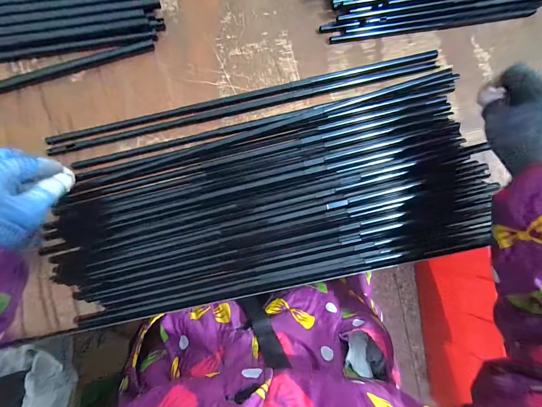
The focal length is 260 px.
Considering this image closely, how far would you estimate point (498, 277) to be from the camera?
11.02 inches

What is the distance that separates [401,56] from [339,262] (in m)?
0.319

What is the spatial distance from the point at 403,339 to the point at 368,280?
0.673 meters

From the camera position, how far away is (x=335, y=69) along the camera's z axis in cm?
37.2

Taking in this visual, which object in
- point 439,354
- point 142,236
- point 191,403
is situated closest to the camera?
point 191,403

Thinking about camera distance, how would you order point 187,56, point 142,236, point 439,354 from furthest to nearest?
point 439,354 → point 187,56 → point 142,236

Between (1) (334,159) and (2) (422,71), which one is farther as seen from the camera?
(2) (422,71)

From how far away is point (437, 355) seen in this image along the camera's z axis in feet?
2.891

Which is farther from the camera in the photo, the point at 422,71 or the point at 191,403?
the point at 422,71

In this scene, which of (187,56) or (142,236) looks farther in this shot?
(187,56)

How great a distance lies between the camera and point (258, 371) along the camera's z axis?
0.687ft

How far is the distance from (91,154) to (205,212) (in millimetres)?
155

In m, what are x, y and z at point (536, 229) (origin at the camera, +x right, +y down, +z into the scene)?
(0.247, 0.024, 0.241)

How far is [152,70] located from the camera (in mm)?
339

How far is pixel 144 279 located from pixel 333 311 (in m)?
0.254

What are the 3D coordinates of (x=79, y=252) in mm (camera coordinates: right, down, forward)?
(-223, 57, 302)

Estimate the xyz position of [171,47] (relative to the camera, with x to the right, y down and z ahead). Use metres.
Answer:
(-0.132, -0.206, 0.345)

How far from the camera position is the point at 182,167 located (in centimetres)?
33.2

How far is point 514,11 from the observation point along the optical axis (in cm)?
39.8

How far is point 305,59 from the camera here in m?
0.369

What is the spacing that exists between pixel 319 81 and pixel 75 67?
31.7cm

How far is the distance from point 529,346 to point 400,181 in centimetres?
20.6

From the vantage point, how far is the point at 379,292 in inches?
38.80
